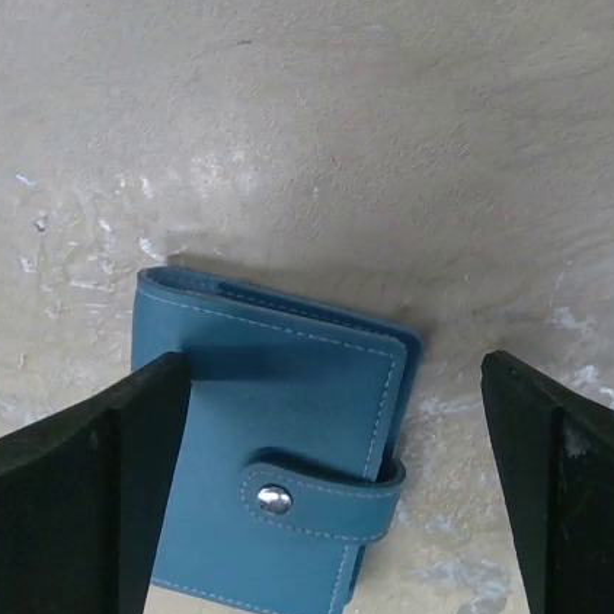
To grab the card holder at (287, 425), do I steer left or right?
left

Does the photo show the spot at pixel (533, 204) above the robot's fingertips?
yes

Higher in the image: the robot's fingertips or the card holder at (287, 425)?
the robot's fingertips

